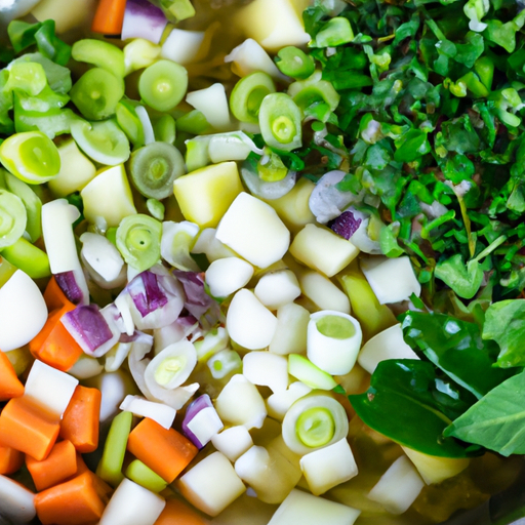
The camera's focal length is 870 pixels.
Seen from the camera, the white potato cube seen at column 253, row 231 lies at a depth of 12 inches.
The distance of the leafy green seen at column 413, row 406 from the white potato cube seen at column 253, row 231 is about 3 inches.
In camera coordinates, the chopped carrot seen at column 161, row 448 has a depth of 12 inches.
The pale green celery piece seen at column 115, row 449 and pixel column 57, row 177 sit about 4 inches from each other.
